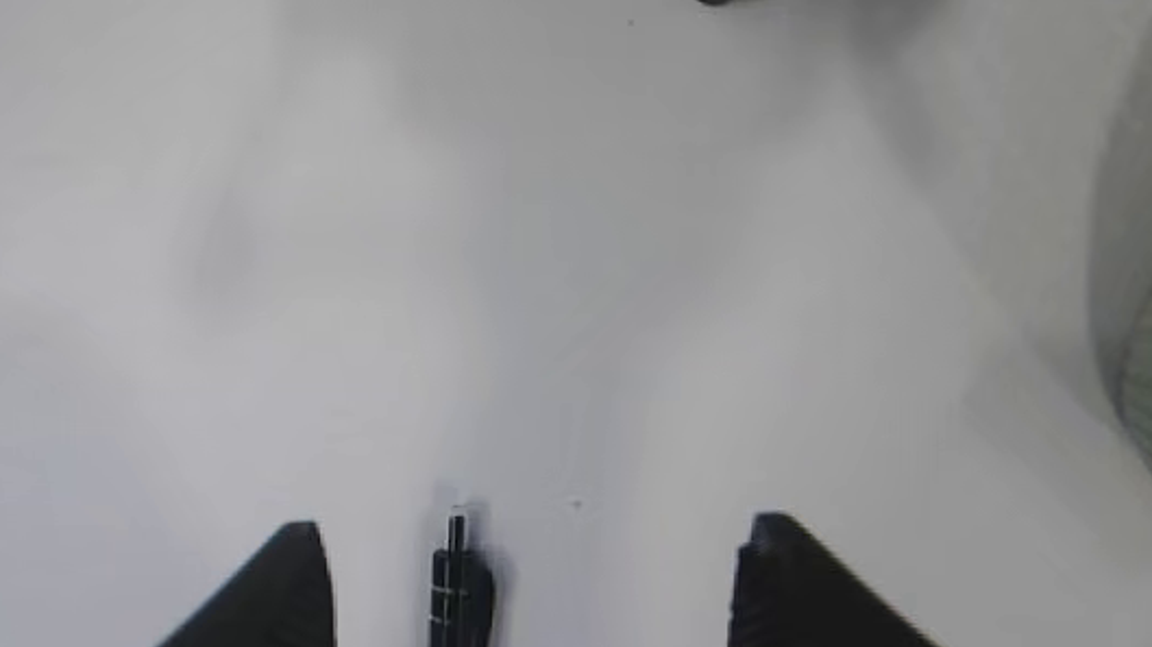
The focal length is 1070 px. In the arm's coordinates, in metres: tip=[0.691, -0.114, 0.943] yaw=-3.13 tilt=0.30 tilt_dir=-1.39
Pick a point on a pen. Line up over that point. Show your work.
Pen: at (462, 582)
Going straight down, the gripper lands at: (547, 347)
Offset right in the picture ≈ -0.022 m
Offset up in the picture ≈ -0.057 m
Picture right, in the arm's axes = (cos(yaw), sin(yaw)) = (cos(-3.13), sin(-3.13)) = (-1.000, -0.012)
Picture up, in the arm's axes = (-sin(yaw), cos(yaw)) = (0.012, -1.000)
Move = offset right · picture right + offset up · picture up = -0.022 · (-1.000, -0.012) + (-0.057) · (0.012, -1.000) = (0.021, 0.057) m
New position = tip + move = (0.691, -0.114) + (0.021, 0.057) = (0.712, -0.057) m
Distance to move = √(0.021² + 0.057²) = 0.061 m
Already lined up (within 0.02 m)? 0.061 ≥ 0.02, so no
